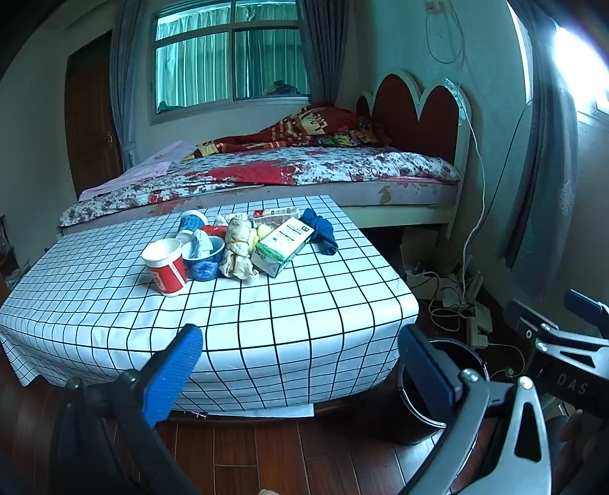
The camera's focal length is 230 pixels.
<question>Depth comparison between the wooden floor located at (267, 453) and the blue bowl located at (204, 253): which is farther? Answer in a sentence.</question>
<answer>When the wooden floor located at (267, 453) and the blue bowl located at (204, 253) are compared by camera distance, the farther is the wooden floor.</answer>
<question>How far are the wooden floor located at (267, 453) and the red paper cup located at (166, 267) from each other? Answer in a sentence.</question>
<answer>The vector from the wooden floor located at (267, 453) to the red paper cup located at (166, 267) has a length of 52.1 cm.</answer>
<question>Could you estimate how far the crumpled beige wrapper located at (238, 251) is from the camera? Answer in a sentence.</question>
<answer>In this image, the depth of the crumpled beige wrapper located at (238, 251) is roughly 36.9 cm.</answer>
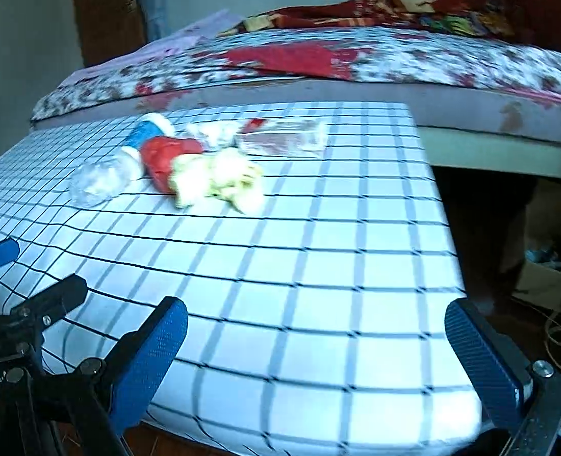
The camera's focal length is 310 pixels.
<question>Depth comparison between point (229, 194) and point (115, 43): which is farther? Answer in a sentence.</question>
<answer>When point (229, 194) and point (115, 43) are compared by camera distance, the farther is point (115, 43).</answer>
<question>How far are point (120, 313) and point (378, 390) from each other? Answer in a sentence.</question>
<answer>The vector from point (120, 313) to point (378, 390) has a length of 19.8 cm.</answer>
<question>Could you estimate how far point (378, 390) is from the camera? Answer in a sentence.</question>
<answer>In this image, the depth of point (378, 390) is roughly 15.4 cm.</answer>
